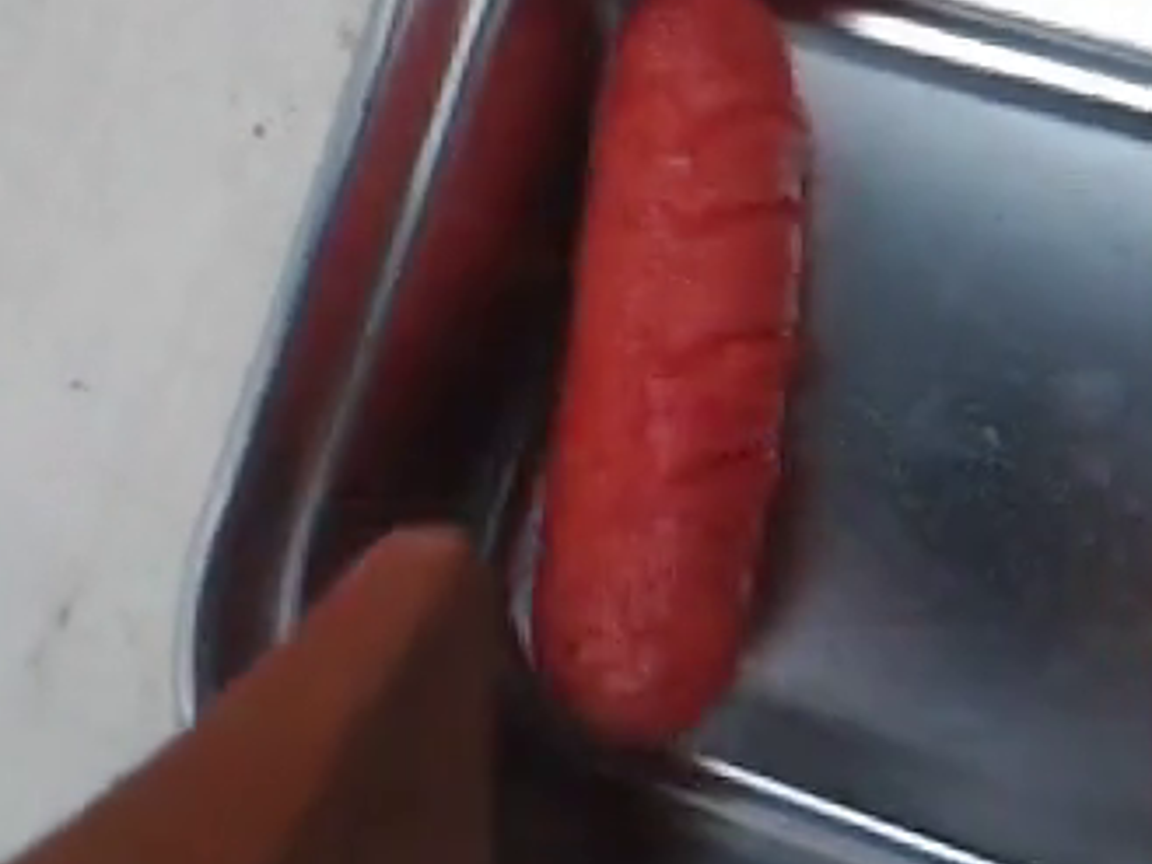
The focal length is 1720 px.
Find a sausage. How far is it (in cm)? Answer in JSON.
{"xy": [691, 236], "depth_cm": 20.5}
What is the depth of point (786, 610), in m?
0.23
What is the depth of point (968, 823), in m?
0.22
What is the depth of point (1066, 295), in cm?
22.6
